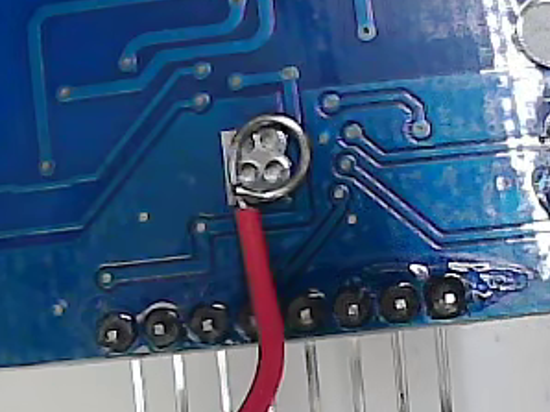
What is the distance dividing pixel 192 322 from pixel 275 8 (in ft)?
0.120

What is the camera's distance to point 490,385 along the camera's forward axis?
22.0 centimetres

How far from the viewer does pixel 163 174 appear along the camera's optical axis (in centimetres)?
14.2

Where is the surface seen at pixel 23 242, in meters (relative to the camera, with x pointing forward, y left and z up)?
(0.143, 0.028, -0.004)

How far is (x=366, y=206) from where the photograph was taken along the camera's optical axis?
14.2 cm

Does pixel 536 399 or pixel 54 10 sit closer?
pixel 54 10

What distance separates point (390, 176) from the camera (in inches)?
5.58

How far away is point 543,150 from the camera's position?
141 millimetres

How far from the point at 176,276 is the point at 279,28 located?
3.0 cm

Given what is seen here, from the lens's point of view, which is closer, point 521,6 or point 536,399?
point 521,6

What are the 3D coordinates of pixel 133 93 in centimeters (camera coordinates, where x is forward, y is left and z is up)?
(14.3, 1.6, 1.3)

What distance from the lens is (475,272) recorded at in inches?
5.56

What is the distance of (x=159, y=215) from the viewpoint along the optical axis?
14.3cm

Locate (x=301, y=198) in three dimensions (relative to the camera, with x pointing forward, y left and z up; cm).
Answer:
(14.2, -0.3, 0.1)

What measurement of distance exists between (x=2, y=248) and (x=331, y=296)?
1.48 inches

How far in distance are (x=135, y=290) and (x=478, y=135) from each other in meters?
0.042

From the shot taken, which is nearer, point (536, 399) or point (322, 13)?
point (322, 13)

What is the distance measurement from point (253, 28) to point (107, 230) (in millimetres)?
28

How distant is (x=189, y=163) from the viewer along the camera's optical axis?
0.142m

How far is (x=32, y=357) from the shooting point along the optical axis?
14.3 cm
